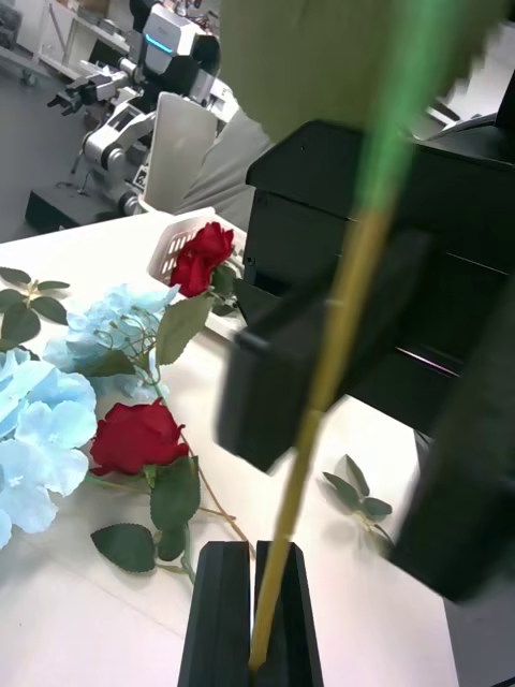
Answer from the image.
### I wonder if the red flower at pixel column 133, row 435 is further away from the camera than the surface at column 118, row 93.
no

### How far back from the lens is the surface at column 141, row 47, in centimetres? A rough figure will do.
204

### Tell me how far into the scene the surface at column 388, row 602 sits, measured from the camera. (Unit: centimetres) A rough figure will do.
43

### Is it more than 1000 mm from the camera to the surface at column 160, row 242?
no

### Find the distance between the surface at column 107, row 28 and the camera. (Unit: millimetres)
5053

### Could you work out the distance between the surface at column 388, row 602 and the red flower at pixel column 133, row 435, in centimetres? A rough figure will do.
31

